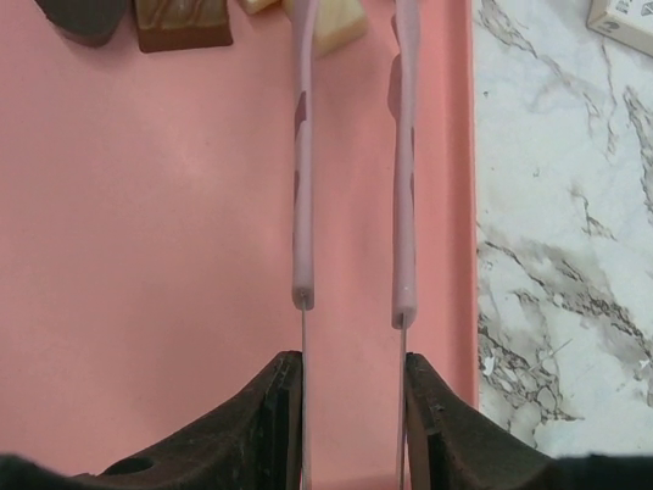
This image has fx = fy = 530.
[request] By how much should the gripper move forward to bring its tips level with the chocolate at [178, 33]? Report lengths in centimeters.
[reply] 12.1 cm
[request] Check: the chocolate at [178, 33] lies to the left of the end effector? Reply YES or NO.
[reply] YES
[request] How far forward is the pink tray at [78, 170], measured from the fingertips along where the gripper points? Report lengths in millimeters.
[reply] 85 mm
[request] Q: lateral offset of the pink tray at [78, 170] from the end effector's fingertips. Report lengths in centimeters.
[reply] left 10.8 cm
